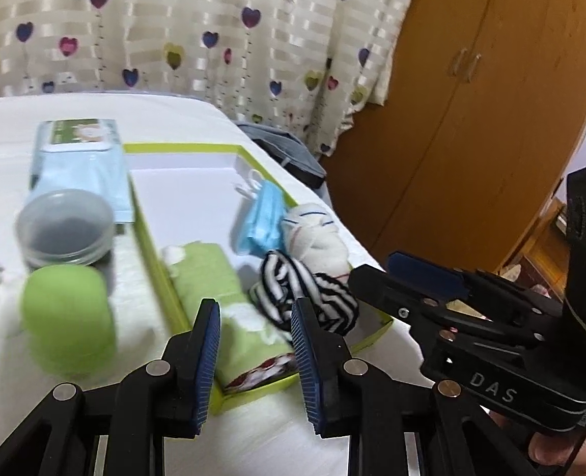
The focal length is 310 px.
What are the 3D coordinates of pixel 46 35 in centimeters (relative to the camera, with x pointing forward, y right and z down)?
(40.7, -51.2, -43.6)

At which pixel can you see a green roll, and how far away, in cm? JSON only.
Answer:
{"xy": [68, 324], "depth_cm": 11.4}

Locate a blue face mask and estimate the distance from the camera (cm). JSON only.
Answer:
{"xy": [261, 219], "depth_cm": 26.5}

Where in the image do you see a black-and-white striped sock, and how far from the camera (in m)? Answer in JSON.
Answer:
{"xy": [304, 288], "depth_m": 0.207}

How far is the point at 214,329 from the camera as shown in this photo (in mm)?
106

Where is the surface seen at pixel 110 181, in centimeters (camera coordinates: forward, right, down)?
(21.3, -14.2, -4.4)

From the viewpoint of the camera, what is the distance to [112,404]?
6.3 cm

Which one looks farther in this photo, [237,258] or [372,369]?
[237,258]

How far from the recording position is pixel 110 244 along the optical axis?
6.69 inches

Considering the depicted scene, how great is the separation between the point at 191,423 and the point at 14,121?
0.493 meters

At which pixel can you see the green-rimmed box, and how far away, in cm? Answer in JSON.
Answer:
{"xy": [180, 150], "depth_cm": 33.5}

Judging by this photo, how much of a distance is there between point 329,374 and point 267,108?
0.963 m

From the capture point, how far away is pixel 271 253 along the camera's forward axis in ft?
0.718

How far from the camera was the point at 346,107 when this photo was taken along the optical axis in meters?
0.975

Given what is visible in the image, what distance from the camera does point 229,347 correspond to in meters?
0.166

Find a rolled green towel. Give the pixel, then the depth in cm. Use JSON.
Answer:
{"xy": [211, 282], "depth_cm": 19.5}

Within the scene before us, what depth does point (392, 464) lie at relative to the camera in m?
0.048

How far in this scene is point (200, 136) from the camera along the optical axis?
44.2 cm

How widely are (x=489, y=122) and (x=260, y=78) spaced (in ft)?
2.267

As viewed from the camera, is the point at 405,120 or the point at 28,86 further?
the point at 405,120

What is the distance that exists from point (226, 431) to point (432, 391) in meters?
0.136
